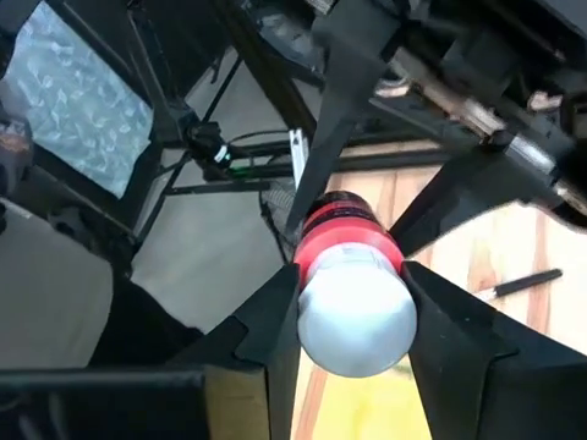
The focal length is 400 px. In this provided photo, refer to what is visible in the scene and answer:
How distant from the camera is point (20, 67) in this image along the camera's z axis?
197.7cm

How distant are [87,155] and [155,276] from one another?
765 millimetres

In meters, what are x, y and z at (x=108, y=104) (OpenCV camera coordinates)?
(-1.095, -0.687, 2.425)

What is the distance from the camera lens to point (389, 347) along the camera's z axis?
9.0 centimetres

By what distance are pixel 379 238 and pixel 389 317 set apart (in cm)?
2.6

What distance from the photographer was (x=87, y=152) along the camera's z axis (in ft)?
7.245

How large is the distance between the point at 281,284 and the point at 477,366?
0.044 metres

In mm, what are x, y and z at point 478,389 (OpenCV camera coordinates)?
(32, 29, 67)

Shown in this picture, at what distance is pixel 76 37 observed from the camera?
233.5cm

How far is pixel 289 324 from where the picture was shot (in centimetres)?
7.7

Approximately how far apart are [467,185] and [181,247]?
2.076 metres

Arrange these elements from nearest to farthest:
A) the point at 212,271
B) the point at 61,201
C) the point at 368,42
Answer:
the point at 368,42, the point at 212,271, the point at 61,201

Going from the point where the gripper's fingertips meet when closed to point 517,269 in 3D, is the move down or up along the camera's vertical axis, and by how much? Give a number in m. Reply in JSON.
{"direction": "down", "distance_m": 0.038}

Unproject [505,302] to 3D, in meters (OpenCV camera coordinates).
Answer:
(0.233, 0.091, 0.419)

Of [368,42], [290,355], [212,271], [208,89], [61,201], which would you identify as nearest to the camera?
[290,355]

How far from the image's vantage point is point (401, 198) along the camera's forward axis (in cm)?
56.6

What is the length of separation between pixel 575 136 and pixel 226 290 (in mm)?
1718

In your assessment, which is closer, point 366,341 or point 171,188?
point 366,341

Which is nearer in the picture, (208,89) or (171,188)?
(171,188)

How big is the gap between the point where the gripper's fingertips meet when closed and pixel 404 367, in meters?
0.373

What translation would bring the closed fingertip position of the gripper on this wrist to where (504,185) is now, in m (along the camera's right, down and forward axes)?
(0.057, -0.031, 0.028)

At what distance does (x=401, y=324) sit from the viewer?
89 mm

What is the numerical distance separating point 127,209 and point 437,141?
217.3 cm

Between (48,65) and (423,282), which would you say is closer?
(423,282)

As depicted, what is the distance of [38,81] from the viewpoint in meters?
2.046

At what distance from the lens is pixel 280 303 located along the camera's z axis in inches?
3.18

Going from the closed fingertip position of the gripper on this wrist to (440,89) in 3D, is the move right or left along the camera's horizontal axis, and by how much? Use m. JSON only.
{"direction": "right", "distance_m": 0.038}
